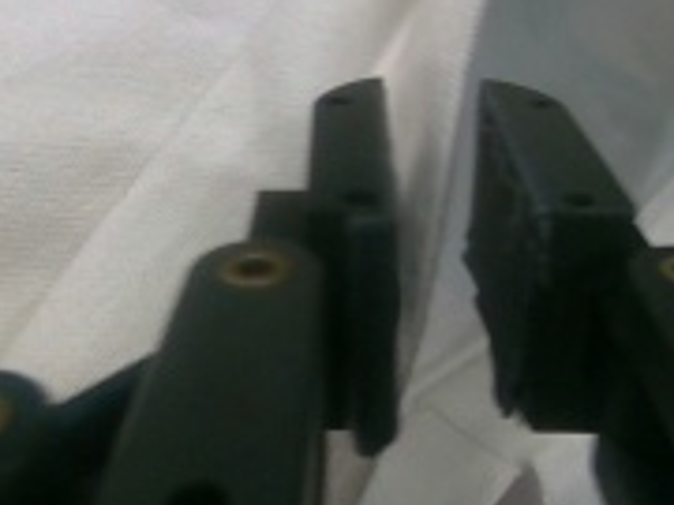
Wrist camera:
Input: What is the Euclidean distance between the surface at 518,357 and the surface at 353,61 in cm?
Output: 6.1
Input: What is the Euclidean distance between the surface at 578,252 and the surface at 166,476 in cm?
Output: 4.2
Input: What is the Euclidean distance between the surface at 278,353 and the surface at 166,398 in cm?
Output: 0.9
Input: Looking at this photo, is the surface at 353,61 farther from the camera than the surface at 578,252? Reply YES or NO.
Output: YES
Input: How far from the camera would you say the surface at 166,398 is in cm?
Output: 5.6
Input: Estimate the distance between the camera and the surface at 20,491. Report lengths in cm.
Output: 5.1
